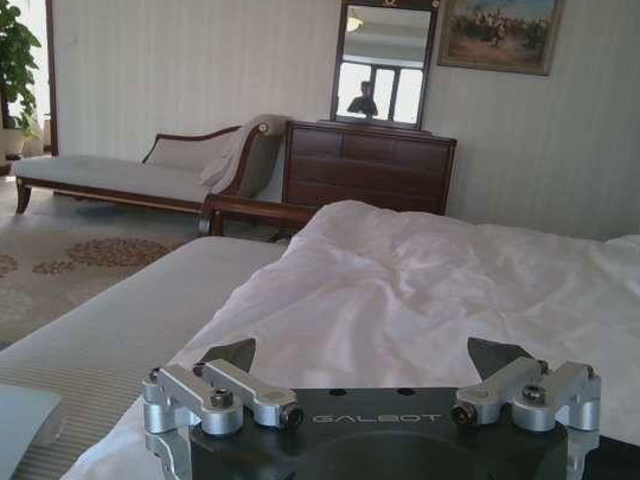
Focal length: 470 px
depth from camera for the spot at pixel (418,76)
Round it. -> Approx. 3.39 m
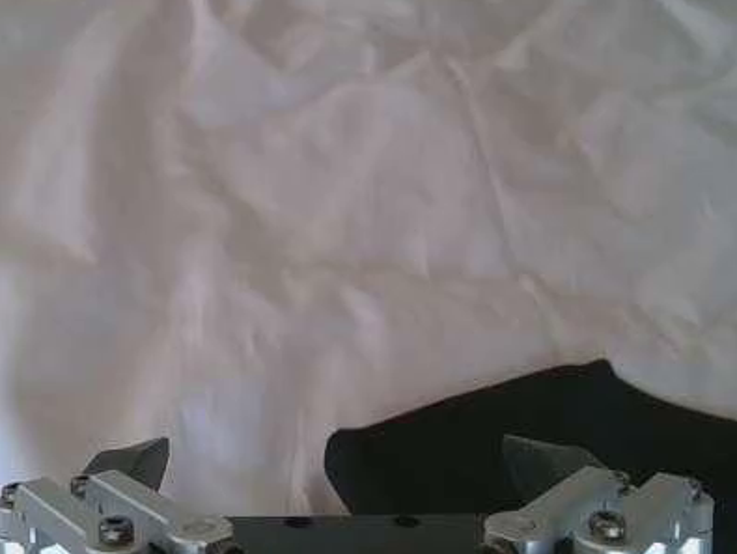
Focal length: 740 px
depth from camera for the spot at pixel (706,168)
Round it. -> Approx. 0.61 m
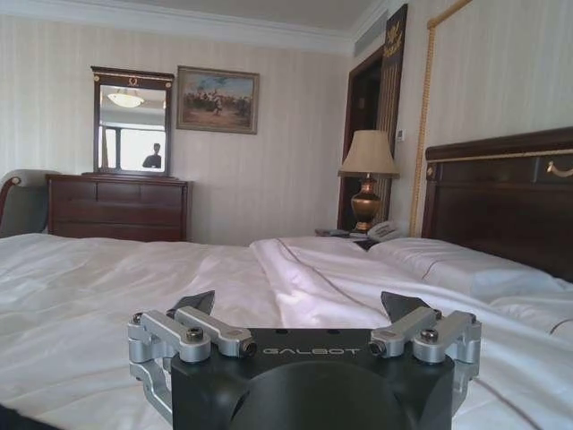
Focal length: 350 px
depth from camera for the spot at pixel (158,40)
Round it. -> Approx. 3.32 m
